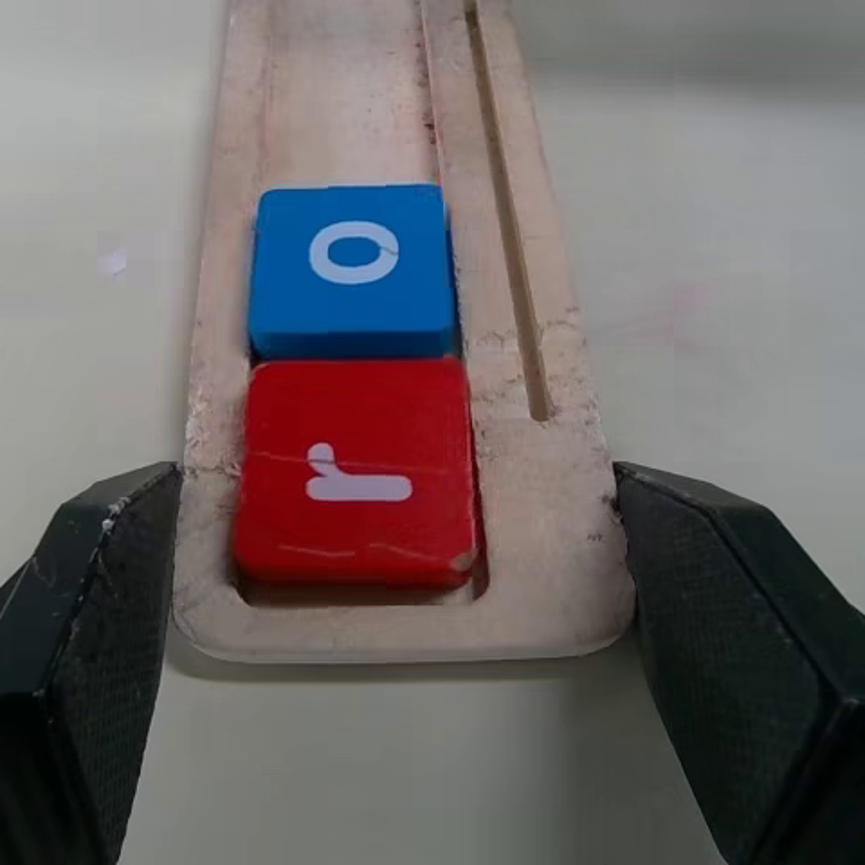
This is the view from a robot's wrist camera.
Planning a pinch grasp: is the blue letter block narrower than the 5 centimetres finger gap? Answer yes or no.
Yes
